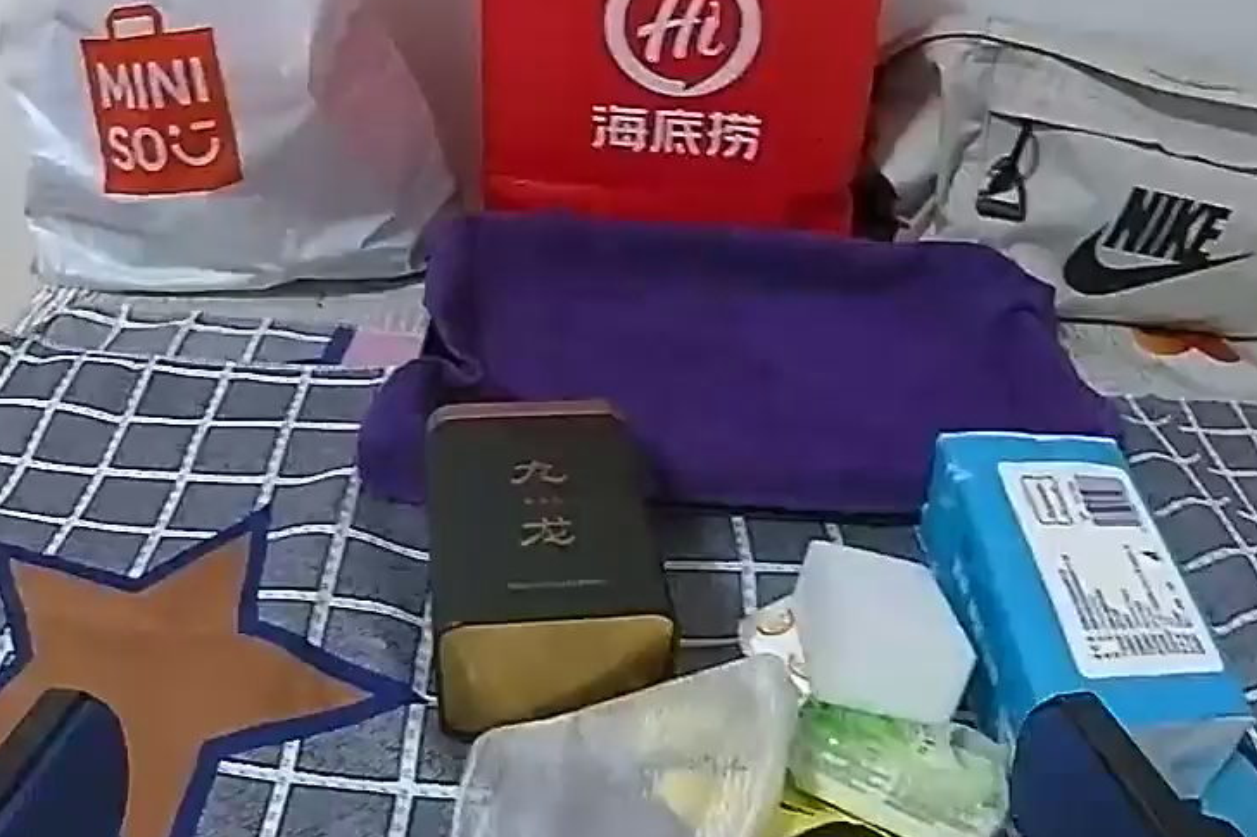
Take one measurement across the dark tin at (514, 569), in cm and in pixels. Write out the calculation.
Actual size ~ 7.8 cm
Opposite edges: (430, 574), (661, 562)
Size in the image = sqrt((661 - 430)**2 + (574 - 562)**2) = 231 px
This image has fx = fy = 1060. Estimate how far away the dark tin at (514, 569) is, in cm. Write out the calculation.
Depth = focal length * actual size / size in the image = 1060 * 7.8 / 231 = 35.8 cm
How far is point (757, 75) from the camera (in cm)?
57.8
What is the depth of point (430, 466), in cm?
39.8
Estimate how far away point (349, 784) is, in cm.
34.3
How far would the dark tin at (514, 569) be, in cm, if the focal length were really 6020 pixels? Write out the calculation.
Depth = focal length * actual size / size in the image = 6020 * 7.8 / 231 = 203.3 cm
